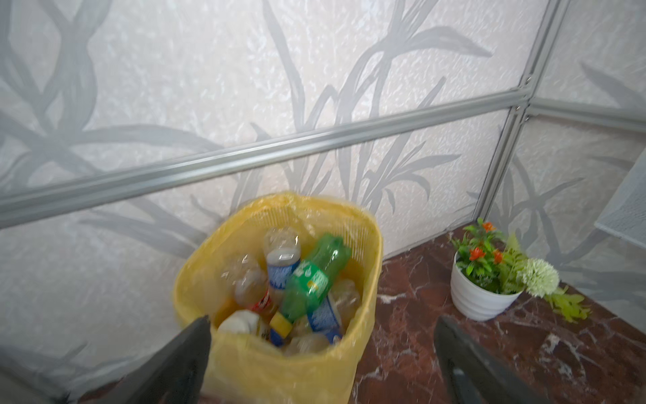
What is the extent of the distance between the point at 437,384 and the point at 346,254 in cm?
30.4

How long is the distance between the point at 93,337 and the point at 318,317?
46.8cm

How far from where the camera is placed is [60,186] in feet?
1.025

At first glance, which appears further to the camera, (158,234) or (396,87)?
(396,87)

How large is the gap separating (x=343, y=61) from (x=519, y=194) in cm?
65.6

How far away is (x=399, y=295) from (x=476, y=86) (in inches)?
20.19

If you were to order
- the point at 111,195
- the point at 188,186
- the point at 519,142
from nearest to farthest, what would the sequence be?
the point at 111,195
the point at 188,186
the point at 519,142

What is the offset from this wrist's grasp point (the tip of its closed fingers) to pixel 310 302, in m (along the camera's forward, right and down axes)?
(0.244, -0.017, 0.090)

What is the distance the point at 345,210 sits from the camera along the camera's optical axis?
0.382 m

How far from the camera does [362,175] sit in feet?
1.758

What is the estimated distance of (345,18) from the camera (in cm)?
36.6

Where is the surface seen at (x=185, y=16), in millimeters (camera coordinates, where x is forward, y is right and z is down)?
(293, -176, -223)

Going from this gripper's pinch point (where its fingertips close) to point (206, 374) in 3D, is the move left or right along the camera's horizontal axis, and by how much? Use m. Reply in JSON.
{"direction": "left", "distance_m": 0.107}

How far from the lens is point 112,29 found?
0.273 m

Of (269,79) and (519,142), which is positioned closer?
(269,79)

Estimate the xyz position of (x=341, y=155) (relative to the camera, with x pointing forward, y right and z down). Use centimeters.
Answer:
(48.6, 4.1, -9.1)

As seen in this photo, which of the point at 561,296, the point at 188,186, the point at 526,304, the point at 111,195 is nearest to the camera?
the point at 111,195

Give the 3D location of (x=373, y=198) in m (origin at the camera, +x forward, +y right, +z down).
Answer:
(0.585, 0.134, -0.007)

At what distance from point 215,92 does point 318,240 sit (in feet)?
0.944

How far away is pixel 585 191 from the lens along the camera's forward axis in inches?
21.43

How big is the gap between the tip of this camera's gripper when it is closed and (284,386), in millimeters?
164

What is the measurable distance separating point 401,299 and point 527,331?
0.856 feet

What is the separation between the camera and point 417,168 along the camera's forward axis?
0.598 m

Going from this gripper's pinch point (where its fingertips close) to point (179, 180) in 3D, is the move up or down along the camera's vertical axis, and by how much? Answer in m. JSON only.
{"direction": "up", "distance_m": 0.080}

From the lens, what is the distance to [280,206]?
16.82 inches

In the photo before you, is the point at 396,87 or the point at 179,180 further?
the point at 396,87

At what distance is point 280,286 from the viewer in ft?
1.226
